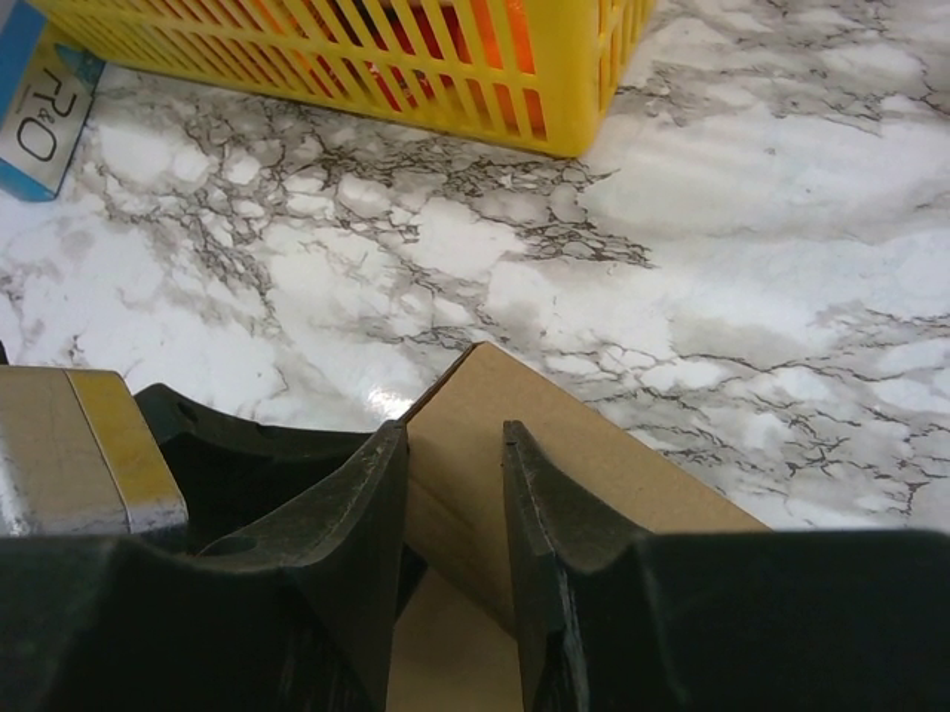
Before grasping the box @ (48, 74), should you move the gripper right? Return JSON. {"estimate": false}
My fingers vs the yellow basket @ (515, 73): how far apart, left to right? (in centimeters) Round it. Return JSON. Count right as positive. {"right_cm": 2}
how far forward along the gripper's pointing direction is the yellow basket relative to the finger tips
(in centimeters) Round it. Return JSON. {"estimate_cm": 17}
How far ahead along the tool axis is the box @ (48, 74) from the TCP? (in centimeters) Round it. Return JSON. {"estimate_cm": 32}
